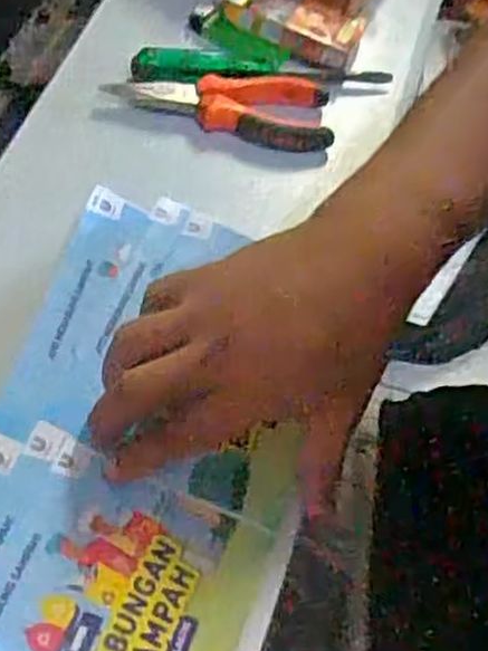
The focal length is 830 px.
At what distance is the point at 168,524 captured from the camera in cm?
37.7

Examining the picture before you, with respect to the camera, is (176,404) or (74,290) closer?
(176,404)

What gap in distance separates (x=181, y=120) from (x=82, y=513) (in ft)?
0.947

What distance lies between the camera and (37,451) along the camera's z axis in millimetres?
378

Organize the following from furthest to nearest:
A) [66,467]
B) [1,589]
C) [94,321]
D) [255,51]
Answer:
[255,51] > [94,321] > [66,467] > [1,589]

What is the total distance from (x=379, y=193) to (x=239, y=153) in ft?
0.612

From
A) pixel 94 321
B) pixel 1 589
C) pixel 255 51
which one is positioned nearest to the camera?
pixel 1 589

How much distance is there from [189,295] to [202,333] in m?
0.018

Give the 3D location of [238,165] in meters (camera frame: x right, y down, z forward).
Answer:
(-0.005, -0.107, 0.551)

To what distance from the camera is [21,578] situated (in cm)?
34.8

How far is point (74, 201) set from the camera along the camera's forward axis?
1.696 ft

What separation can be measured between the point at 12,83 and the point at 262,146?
1.004 feet

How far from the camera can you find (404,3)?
2.246 ft

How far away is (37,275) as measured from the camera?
18.75 inches

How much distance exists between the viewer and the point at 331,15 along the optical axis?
608mm

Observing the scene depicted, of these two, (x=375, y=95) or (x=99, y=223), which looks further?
(x=375, y=95)

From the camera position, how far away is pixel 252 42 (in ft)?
1.936

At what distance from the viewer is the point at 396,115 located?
1.952 feet

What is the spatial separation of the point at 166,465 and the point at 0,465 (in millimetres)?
76

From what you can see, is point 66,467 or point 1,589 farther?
point 66,467

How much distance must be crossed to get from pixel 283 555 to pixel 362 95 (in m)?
0.347

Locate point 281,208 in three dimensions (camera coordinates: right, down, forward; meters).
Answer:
(0.024, -0.079, 0.553)

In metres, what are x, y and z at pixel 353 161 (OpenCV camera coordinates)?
(0.073, -0.112, 0.566)
